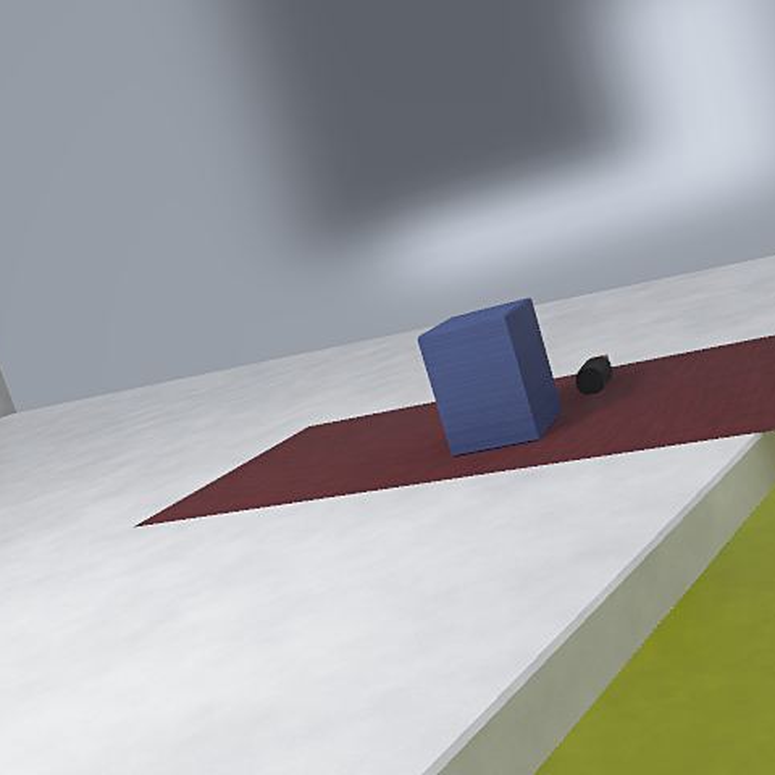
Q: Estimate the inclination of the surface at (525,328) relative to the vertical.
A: 0°
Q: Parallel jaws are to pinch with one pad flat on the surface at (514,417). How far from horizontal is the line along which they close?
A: 0°
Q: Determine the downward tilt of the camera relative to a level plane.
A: 8°
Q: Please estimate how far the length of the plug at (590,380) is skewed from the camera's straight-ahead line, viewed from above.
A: 26°
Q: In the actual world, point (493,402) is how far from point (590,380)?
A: 10.2 cm
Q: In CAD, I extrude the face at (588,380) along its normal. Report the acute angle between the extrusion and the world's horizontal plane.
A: 1°
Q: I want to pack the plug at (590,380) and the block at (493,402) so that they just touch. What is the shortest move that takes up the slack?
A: 3.2 cm
